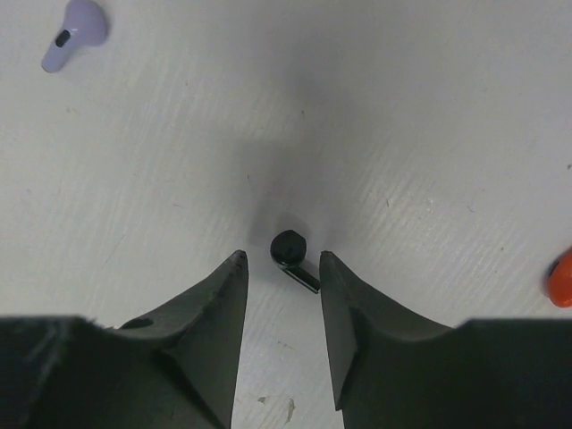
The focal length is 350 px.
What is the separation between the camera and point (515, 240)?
15.2 centimetres

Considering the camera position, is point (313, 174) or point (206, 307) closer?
point (206, 307)

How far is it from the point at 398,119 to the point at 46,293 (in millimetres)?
186

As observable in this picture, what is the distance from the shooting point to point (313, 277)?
0.16 metres

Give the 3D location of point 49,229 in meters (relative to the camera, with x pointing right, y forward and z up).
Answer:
(-0.112, 0.163, -0.006)

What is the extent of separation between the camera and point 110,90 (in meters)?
0.14

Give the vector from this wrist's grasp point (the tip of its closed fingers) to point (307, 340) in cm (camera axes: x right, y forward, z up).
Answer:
(1.1, 2.2, -4.4)

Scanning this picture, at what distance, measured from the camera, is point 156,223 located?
159mm

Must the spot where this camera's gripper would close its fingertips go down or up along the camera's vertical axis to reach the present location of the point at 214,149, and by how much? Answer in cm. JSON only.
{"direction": "up", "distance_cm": 4.6}

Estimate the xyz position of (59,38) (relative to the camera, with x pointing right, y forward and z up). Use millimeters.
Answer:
(-86, 130, 67)

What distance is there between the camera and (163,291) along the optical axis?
169mm

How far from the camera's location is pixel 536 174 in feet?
0.47

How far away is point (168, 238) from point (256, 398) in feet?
0.32

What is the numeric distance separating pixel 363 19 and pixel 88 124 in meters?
0.12

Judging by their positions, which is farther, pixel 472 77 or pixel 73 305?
pixel 73 305

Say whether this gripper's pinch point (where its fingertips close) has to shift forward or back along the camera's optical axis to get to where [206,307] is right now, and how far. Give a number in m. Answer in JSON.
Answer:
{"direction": "back", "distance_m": 0.064}

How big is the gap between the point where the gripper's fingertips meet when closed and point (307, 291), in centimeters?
2.5

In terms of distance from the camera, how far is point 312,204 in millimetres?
153

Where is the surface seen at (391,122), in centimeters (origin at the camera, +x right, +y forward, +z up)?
(4.2, 14.2, 3.8)

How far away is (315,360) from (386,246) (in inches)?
2.71

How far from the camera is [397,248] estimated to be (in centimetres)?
15.6

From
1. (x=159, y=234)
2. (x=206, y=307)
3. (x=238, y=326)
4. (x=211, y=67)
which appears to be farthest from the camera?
(x=159, y=234)

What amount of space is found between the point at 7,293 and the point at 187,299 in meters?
0.14

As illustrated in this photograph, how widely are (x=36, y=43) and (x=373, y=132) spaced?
0.468 feet

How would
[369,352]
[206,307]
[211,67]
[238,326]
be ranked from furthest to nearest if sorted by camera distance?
[211,67], [238,326], [206,307], [369,352]

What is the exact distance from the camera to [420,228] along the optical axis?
153mm

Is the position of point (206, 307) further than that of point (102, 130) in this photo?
No
